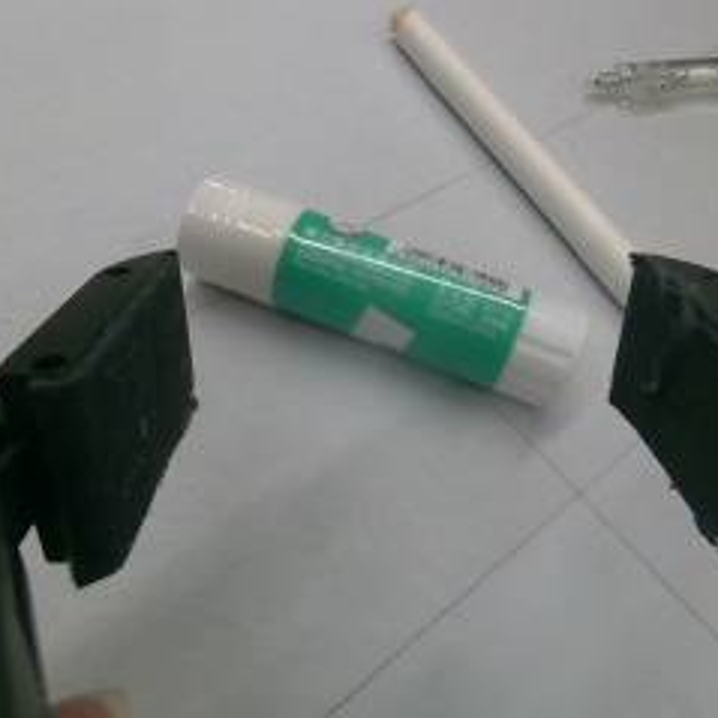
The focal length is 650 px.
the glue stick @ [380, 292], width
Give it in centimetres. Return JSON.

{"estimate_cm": 2.4}

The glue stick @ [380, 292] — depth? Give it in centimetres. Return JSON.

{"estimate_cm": 14.7}

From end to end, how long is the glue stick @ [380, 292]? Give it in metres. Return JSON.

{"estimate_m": 0.094}

